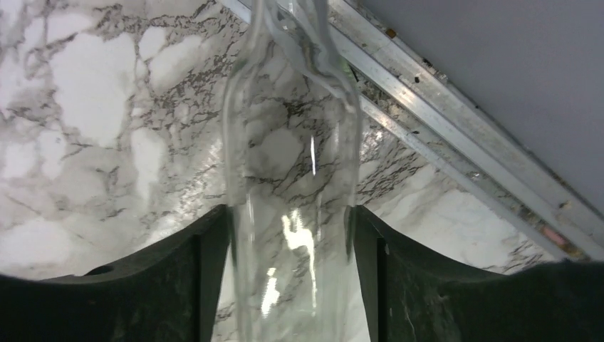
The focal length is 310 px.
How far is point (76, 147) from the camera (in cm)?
16.3
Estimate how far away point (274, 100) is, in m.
0.159
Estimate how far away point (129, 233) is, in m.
0.180
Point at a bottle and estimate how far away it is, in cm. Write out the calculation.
Location: (290, 106)
Opposite edges: (225, 171), (357, 171)
Size in the image = 357 − 225 = 132 px
True size ≈ 7.4 cm
Distance from the camera = focal length × true size / size in the image = 310 × 7.4 / 132 = 17.4 cm
